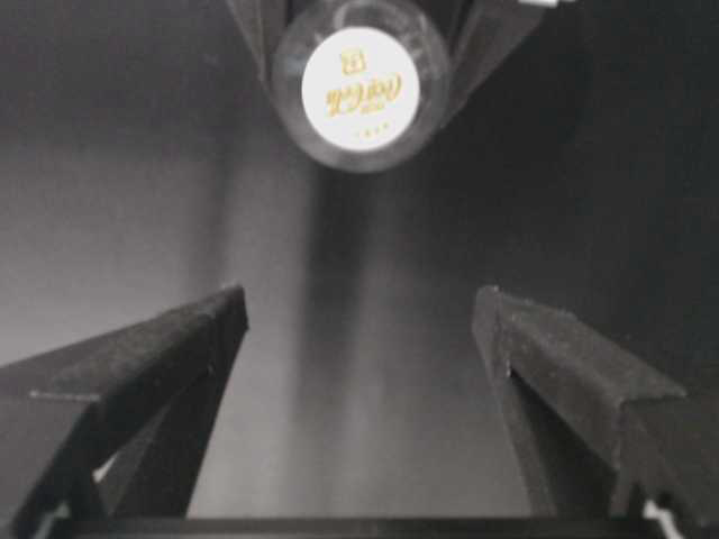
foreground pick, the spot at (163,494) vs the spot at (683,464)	The spot at (683,464)
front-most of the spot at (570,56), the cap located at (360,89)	The cap located at (360,89)
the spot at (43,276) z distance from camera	41.1 centimeters
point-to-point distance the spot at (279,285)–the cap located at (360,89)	22.8 centimeters
